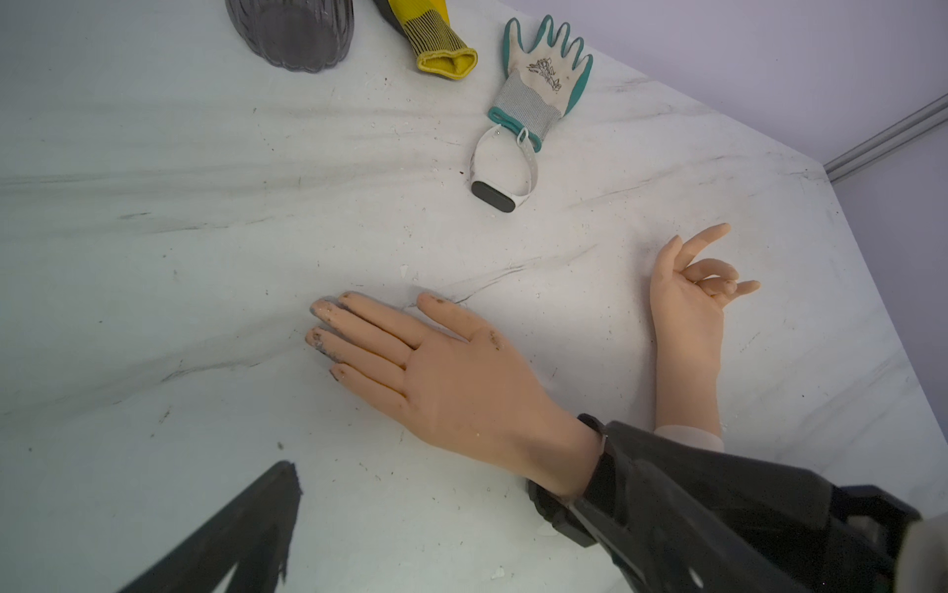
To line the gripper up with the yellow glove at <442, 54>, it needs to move 24 millimeters to the left.
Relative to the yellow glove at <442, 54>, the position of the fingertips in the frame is lower.
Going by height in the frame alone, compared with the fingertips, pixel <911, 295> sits higher.
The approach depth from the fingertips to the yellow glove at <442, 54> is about 346 millimeters.
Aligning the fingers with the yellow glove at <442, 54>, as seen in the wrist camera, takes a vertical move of 138 millimeters up.
